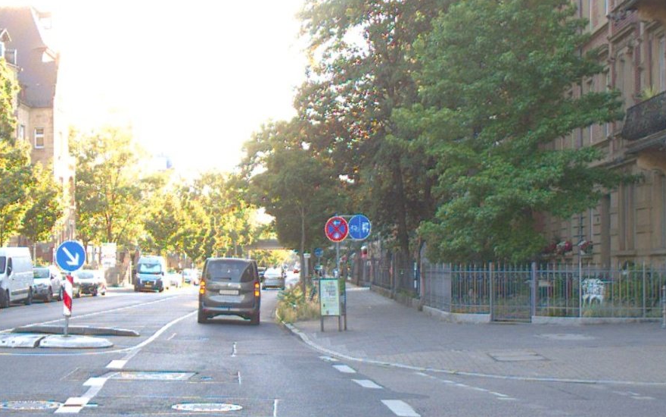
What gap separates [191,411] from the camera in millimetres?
13002

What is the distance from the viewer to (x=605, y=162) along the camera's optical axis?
38.6 metres

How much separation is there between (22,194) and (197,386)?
4126 centimetres

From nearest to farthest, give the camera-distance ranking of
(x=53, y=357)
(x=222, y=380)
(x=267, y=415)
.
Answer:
(x=267, y=415) < (x=222, y=380) < (x=53, y=357)

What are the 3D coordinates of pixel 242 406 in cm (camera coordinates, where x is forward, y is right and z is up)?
(1355, -101, -211)

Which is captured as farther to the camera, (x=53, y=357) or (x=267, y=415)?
(x=53, y=357)

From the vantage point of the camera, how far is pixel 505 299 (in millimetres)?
35555

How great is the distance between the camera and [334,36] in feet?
150

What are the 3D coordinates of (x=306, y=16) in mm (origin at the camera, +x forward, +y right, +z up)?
(46543, -1046, 6917)

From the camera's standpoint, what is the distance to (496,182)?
32.8m

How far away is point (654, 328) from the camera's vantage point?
26.1 metres

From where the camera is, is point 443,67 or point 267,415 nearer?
point 267,415

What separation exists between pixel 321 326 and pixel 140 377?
51.5 feet

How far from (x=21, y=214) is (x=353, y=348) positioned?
39.1 m

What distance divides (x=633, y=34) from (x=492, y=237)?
22.6 ft

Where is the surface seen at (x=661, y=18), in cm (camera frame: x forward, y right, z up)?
(3224, 843, 464)

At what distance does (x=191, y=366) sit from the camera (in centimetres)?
1920

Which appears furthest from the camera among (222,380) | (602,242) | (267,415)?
(602,242)

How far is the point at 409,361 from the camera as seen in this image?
67.6 ft

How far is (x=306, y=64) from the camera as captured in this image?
4592cm

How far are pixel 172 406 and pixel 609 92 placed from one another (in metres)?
22.6

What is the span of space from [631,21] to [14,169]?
102ft
